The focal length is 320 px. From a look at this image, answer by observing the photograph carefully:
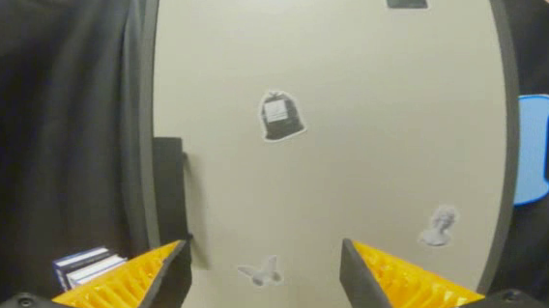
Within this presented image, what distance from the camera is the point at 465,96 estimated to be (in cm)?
22.0

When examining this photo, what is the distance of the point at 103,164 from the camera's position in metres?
0.844

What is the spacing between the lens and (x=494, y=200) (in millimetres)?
225

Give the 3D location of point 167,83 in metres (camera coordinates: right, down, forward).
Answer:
(-0.096, -0.071, 0.266)

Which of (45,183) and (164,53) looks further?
(45,183)

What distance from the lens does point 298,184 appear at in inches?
10.07

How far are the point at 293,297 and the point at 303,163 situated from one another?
150 millimetres

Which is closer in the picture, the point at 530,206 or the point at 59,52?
the point at 530,206

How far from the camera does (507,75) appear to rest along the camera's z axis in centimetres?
20.8

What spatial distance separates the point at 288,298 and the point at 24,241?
726 mm

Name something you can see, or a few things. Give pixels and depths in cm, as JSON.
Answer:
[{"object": "dark handle", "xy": [169, 185], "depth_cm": 26.0}, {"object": "shoe cabinet door", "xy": [326, 147], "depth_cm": 24.8}]

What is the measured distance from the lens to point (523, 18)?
48.8 cm

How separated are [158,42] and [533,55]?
29.12 inches

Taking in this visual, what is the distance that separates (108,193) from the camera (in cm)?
86.0

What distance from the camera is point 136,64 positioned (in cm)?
90.9

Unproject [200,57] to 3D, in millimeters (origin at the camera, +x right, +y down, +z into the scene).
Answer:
(-65, -95, 258)

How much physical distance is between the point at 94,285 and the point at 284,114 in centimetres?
19.6

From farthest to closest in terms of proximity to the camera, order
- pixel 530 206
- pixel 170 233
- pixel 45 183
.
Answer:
pixel 45 183, pixel 530 206, pixel 170 233
